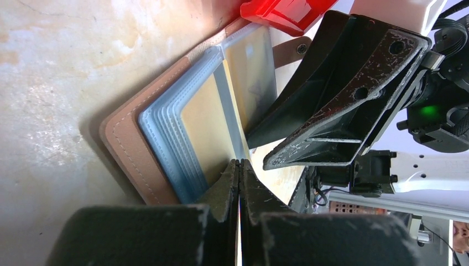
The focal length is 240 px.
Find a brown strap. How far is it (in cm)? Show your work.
Location: (290, 50)
Endpoints: (288, 41), (295, 61)
Size in the image = sqrt((295 - 288)^2 + (61 - 41)^2) = 21 px
Actual size ≈ 1.8 cm
Distance from the camera = focal length * actual size / size in the image = 240 * 1.8 / 21 = 20.6 cm
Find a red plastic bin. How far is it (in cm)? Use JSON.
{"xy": [292, 16], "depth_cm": 17.5}
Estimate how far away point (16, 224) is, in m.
0.065
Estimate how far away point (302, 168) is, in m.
0.414
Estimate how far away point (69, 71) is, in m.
0.075
